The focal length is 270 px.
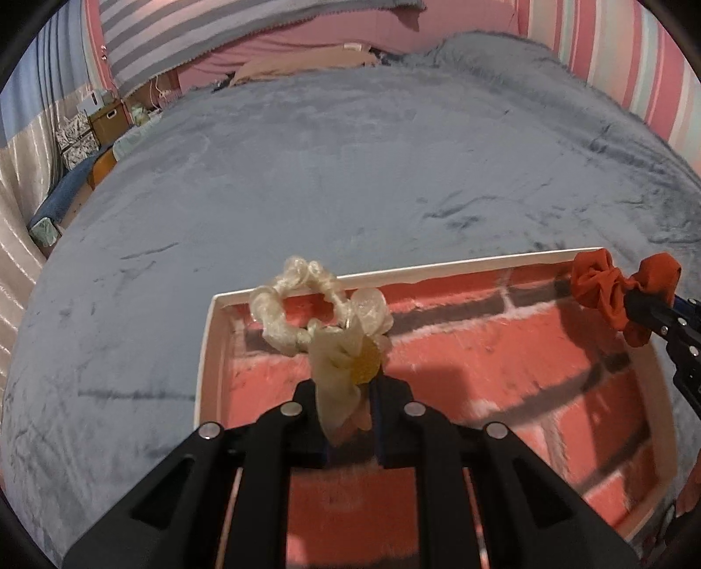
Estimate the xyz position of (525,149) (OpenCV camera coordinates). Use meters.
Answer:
(0.300, -0.238, 0.351)

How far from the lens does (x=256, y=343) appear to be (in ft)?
0.578

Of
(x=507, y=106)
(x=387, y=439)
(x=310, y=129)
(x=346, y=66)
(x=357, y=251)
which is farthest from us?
(x=346, y=66)

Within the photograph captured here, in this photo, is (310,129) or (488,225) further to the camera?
(310,129)

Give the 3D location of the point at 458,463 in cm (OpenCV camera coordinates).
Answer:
(2.5, 4.1, 5.0)

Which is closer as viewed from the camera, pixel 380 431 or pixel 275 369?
pixel 380 431

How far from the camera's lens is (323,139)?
0.361 meters

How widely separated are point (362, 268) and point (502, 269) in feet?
0.356

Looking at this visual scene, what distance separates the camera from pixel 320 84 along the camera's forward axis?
632 mm

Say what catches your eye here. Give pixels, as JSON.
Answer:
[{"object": "cream scrunchie", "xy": [320, 315]}]

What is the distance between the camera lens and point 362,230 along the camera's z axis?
0.776 ft

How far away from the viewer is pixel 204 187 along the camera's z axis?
31.0cm

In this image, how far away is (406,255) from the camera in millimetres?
216

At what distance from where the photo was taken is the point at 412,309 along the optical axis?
186mm

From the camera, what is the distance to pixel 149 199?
31.8 centimetres

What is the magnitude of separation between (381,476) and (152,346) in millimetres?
198

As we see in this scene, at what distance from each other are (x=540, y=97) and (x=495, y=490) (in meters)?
0.876
